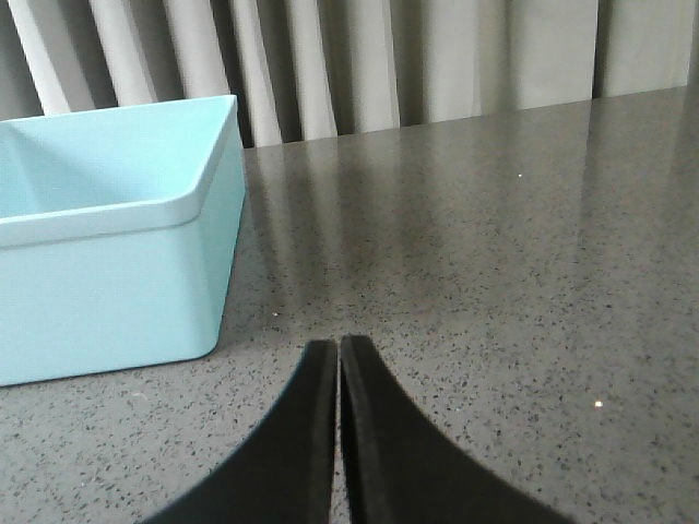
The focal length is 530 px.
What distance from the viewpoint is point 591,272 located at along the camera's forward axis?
1.179ft

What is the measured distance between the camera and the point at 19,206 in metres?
0.532

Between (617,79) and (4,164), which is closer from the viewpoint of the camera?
(4,164)

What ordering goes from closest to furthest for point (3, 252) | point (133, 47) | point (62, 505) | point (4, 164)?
point (62, 505) → point (3, 252) → point (4, 164) → point (133, 47)

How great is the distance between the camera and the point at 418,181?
55.3 centimetres

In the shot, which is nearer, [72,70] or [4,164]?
[4,164]

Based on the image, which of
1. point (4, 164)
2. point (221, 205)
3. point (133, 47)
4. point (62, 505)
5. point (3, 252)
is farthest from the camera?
point (133, 47)

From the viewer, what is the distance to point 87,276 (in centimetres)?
27.5

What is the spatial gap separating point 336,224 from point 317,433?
15.77 inches

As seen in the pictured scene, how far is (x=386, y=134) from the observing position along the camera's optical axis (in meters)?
0.732

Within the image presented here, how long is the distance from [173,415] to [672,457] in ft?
0.745

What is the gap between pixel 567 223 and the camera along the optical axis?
430 mm

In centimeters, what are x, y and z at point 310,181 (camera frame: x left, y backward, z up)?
(4.3, -58.7, 6.2)

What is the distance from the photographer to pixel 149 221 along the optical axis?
0.867ft

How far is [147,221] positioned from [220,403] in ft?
0.327

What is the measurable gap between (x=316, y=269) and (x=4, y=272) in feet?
0.647

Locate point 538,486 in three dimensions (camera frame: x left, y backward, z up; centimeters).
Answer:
(-7.5, -21.5, -9.9)

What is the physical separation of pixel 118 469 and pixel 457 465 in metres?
0.224

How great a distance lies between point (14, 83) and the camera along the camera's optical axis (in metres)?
0.708

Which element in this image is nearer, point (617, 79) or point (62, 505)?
point (62, 505)

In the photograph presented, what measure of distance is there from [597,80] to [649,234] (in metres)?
0.465

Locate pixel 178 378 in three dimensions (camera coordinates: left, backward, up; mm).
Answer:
(95, -299, -78)

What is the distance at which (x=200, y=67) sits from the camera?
2.296ft
